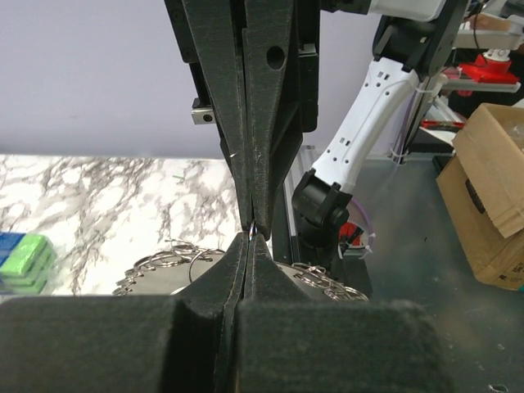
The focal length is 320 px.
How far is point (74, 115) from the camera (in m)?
0.733
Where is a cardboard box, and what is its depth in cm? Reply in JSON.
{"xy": [481, 184], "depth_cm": 53.6}
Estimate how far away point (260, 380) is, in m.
0.028
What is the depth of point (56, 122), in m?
0.745
